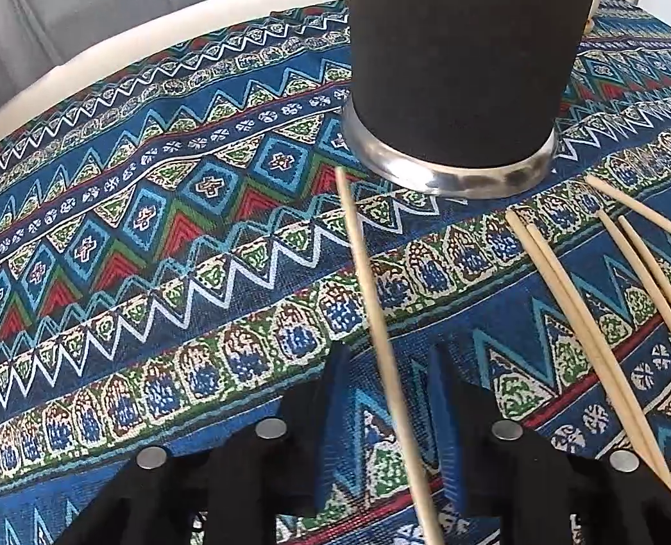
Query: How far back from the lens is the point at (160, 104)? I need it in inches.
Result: 9 inches.
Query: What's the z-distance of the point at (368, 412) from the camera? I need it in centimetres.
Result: Around 12 centimetres.
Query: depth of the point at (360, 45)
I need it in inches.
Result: About 6 inches.
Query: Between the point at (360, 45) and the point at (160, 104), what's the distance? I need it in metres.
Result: I get 0.15 metres.
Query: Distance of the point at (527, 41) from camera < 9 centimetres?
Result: no
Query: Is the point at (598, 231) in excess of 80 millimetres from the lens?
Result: yes
